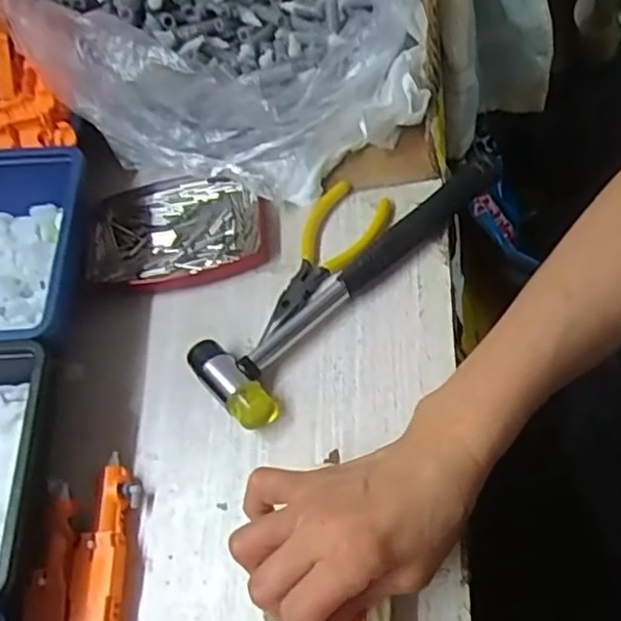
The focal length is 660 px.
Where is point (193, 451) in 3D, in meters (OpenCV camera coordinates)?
(-0.068, 0.087, 0.402)

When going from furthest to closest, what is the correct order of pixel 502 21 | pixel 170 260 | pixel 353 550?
pixel 502 21 → pixel 170 260 → pixel 353 550

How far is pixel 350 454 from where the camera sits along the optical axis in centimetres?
37.2

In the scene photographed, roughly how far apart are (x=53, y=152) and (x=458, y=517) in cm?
35.8

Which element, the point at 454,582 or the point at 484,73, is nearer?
the point at 454,582

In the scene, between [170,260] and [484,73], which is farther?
[484,73]

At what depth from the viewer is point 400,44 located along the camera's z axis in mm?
463

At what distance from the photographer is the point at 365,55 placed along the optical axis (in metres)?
0.459

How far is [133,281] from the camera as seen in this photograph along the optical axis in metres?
0.466

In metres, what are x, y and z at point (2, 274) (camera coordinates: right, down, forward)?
(-0.199, -0.018, 0.480)

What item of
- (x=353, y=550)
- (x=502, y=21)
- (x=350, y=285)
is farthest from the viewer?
(x=502, y=21)

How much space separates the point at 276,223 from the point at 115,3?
0.663ft

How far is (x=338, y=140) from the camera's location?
0.475 meters

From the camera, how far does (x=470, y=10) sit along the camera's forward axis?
1.595ft

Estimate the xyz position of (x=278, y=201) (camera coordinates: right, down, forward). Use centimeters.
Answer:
(-1.8, -7.0, 47.3)

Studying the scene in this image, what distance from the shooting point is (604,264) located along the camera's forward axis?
319 mm

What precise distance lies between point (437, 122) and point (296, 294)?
152mm

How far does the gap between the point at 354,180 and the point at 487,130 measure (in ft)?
1.120

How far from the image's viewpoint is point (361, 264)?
418mm

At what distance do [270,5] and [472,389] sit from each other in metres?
0.360

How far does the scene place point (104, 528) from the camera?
0.369m

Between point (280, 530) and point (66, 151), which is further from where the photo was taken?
point (66, 151)

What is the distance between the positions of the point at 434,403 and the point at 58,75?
0.335m
